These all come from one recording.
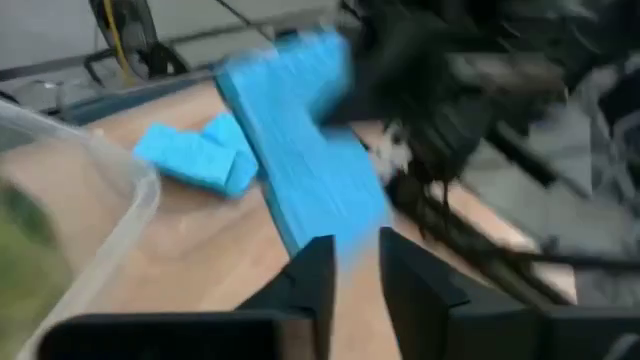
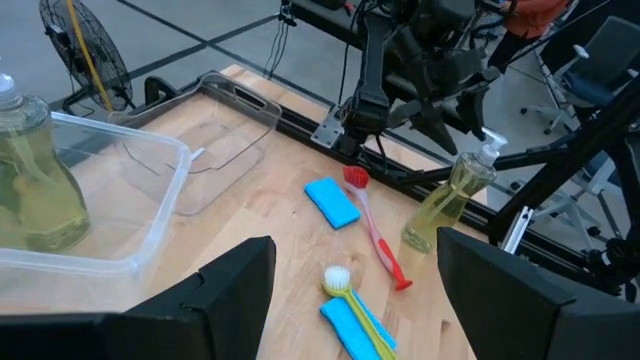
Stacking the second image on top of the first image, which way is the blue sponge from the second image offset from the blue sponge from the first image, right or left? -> right
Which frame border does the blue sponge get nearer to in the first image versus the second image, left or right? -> left
